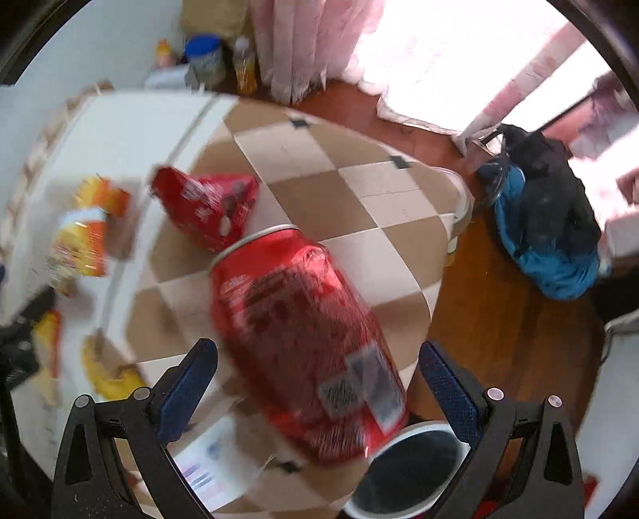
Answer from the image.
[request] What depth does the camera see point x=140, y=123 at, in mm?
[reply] 182 millimetres
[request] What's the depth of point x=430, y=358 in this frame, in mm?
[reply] 93 millimetres
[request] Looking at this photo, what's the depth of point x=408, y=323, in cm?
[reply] 17.6 centimetres
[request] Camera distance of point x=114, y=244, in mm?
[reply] 163 millimetres
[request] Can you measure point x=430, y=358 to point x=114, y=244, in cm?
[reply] 24.8 centimetres
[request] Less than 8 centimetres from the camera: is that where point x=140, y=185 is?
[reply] No
